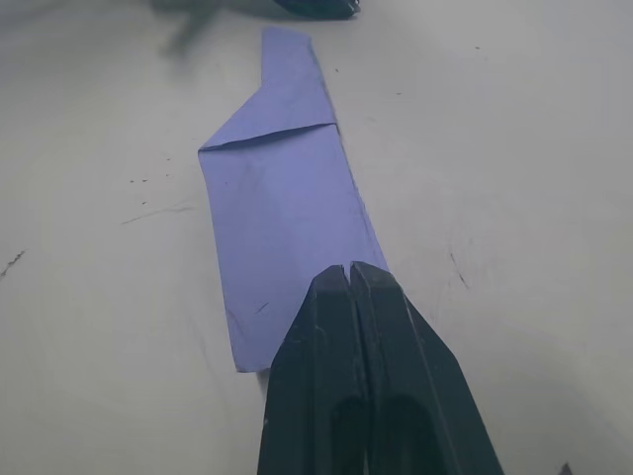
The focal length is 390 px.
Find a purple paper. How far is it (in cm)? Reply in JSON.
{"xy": [291, 218], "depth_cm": 11.3}
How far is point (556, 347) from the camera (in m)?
0.10
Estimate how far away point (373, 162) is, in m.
0.14
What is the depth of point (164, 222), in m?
0.13
